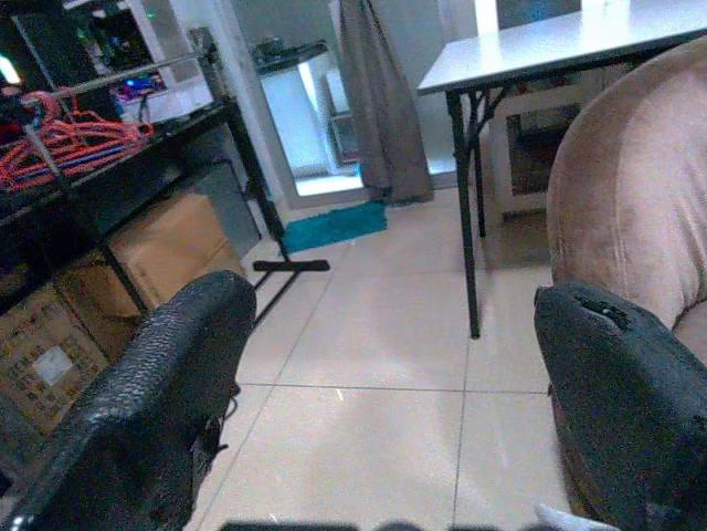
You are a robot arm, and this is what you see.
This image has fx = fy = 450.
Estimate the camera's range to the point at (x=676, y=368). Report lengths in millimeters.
63 mm or so.
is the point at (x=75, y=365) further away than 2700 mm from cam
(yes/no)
No.
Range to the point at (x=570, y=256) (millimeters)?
That's 586 mm.
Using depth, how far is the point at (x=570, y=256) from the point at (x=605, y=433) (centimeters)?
Around 56.5 cm, point to point.
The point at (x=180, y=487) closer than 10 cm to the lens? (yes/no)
Yes.
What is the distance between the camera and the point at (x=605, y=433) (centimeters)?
Around 7.3 cm.
